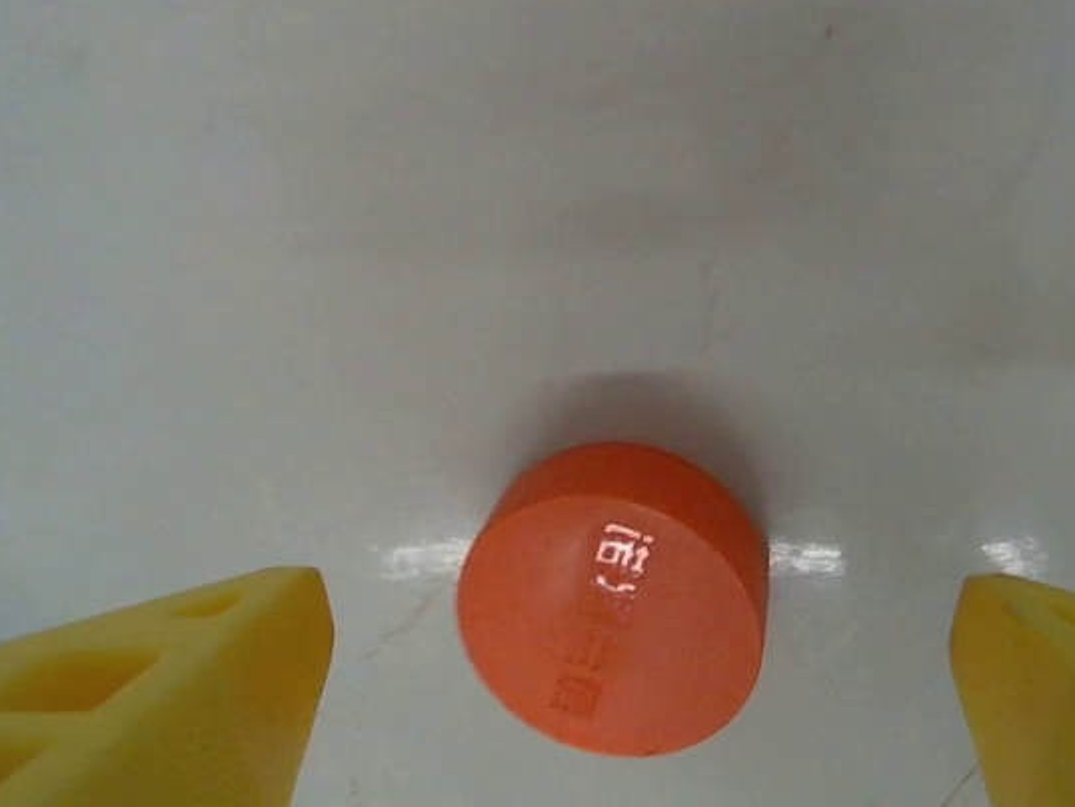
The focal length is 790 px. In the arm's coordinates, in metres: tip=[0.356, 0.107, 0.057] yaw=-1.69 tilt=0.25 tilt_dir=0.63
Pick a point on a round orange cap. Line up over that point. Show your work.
Round orange cap: pixel (616, 598)
Going straight down, the gripper lands at: (670, 501)
Offset right in the image ~ -0.008 m
Offset up in the image ~ -0.016 m
Image right, in the arm's axes = (cos(yaw), sin(yaw)) = (cos(-1.69), sin(-1.69)) = (-0.119, -0.993)
Image up, in the arm's axes = (-sin(yaw), cos(yaw)) = (0.993, -0.119)
Move = offset right * image right + offset up * image up = -0.008 * (-0.119, -0.993) + (-0.016) * (0.993, -0.119) = (-0.015, 0.010) m
New position = tip + move = (0.356, 0.107) + (-0.015, 0.010) = (0.341, 0.117) m
Length of the move = sqrt((-0.015)**2 + 0.010**2) = 0.018 m
Lined up before moving (within 0.02 m)? 0.018 < 0.02, so yes
